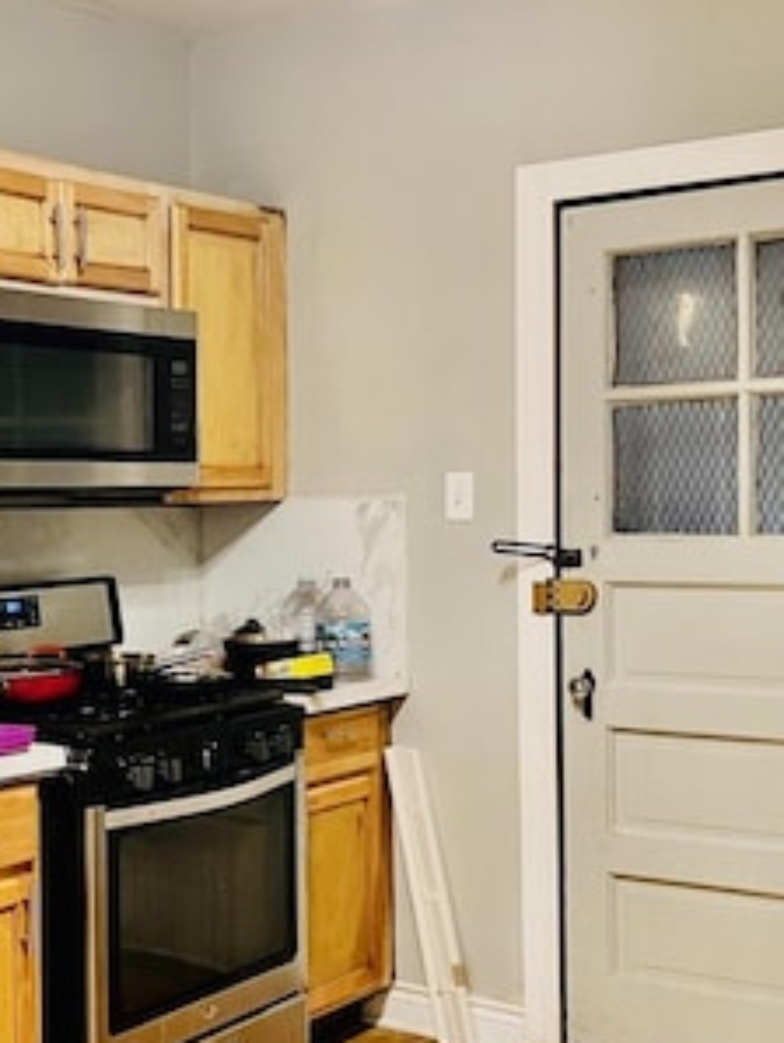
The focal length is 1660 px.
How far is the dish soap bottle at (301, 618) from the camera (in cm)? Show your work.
Edge pixels: (302, 577), (298, 650)
Actual size ~ 18.7 cm
Size in the image = sqrt((302 - 298)**2 + (650 - 577)**2) = 73 px
Depth = focal length * actual size / size in the image = 1660 * 18.7 / 73 = 425.2 cm
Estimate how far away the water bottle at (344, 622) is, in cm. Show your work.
Edge pixels: (340, 576), (346, 680)
Actual size ~ 25.8 cm
Size in the image = sqrt((346 - 340)**2 + (680 - 576)**2) = 104 px
Depth = focal length * actual size / size in the image = 1660 * 25.8 / 104 = 411.8 cm
